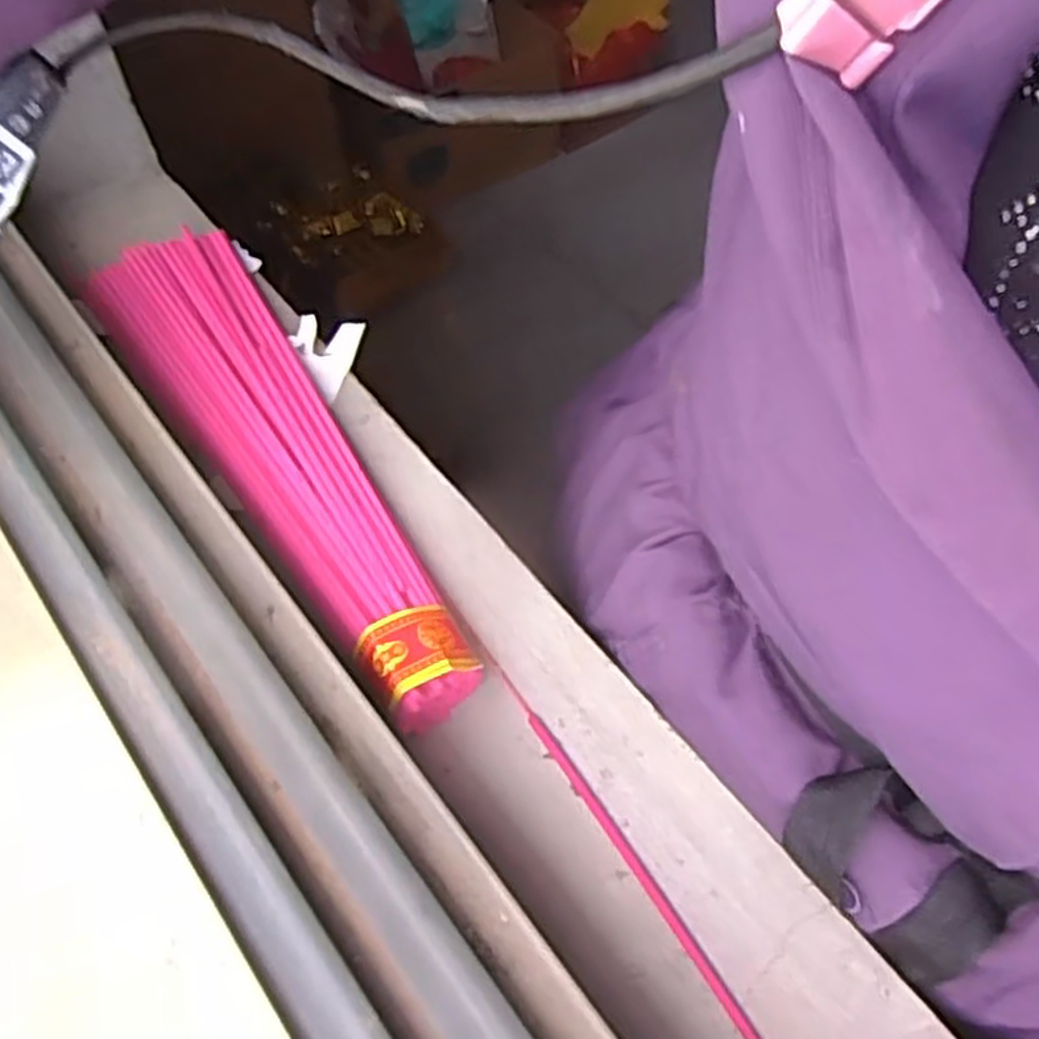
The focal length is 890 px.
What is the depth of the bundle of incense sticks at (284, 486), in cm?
40.5
